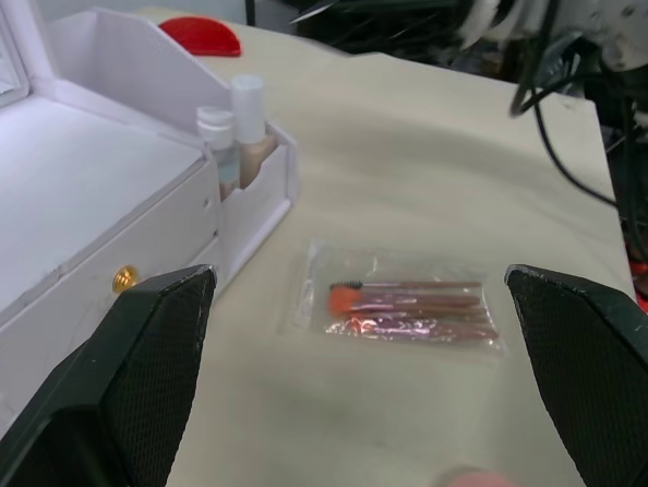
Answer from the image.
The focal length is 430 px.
Looking through the camera, the spot at pixel (254, 211) is about 323 millimeters away.
The depth of the spot at pixel (556, 394) is 80 millimeters.
The image puts the spot at pixel (24, 92) at a depth of 253 millimeters.
The front-to-back separation from the spot at pixel (622, 473) back to the spot at pixel (272, 163) is 268 millimeters.
In camera coordinates, the spot at pixel (15, 222) has a depth of 183 millimeters.
